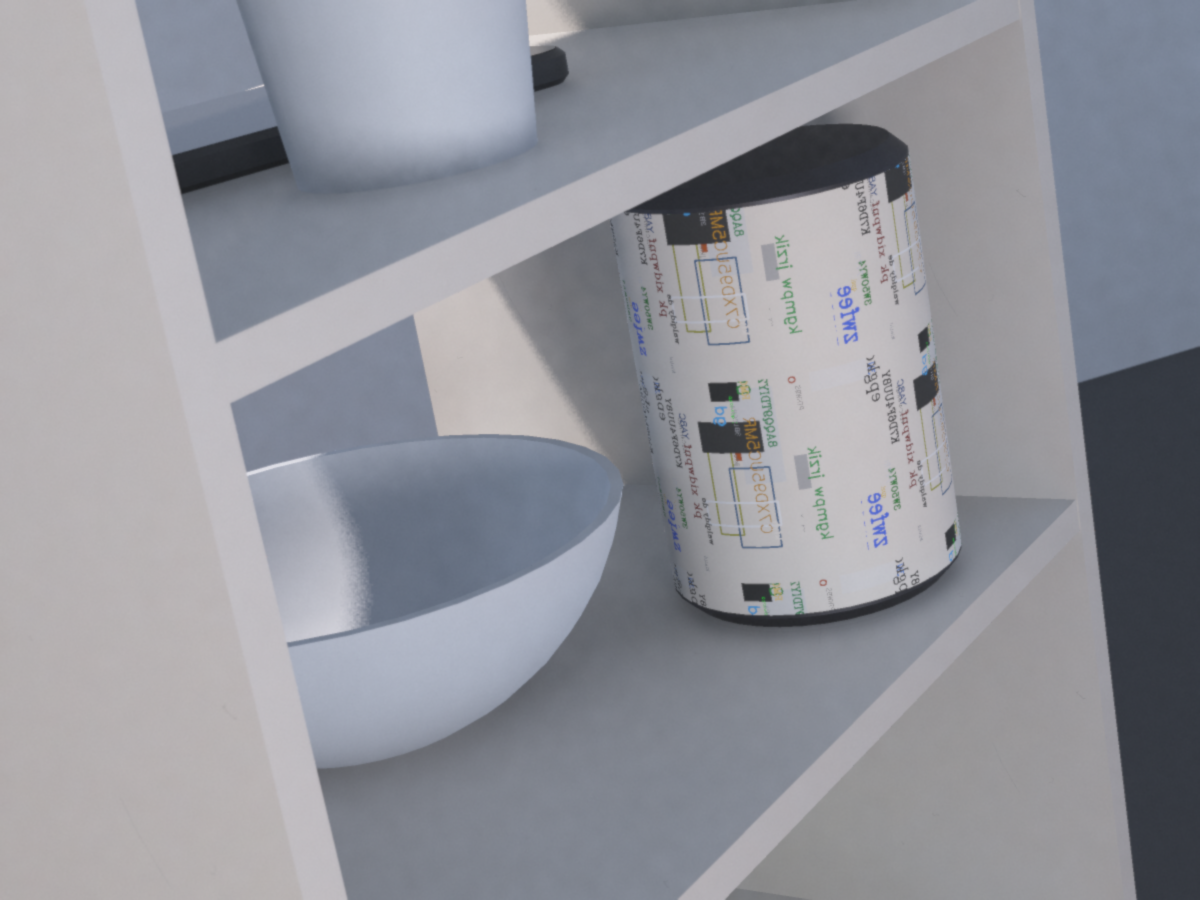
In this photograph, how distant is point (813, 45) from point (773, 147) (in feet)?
0.14

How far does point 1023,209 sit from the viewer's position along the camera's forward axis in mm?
550

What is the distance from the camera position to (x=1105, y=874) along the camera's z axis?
1.987ft

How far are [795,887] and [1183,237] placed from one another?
13.066ft

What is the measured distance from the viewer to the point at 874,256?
0.50 m

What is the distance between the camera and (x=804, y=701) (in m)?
0.48

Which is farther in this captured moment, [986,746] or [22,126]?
[986,746]

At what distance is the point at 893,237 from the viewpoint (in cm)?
50.1

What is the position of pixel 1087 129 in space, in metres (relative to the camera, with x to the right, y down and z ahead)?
(0.977, -0.642, 4.297)

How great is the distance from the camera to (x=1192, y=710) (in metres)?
2.93

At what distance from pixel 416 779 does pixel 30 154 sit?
219mm

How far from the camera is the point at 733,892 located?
679mm

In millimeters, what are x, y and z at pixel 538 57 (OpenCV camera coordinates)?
(-14, -90, 493)

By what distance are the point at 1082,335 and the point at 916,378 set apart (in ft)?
13.12

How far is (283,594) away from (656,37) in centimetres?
17.4

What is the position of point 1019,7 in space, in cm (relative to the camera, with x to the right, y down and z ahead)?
(10.4, -11.0, 53.2)

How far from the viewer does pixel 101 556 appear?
0.31 metres

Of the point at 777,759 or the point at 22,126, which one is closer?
the point at 22,126

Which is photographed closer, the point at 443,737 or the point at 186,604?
the point at 186,604

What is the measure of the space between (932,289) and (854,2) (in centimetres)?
7.9

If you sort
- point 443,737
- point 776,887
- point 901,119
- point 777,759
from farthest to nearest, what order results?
point 776,887 → point 901,119 → point 443,737 → point 777,759

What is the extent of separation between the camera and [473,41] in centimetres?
39.6

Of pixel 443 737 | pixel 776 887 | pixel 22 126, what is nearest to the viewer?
pixel 22 126
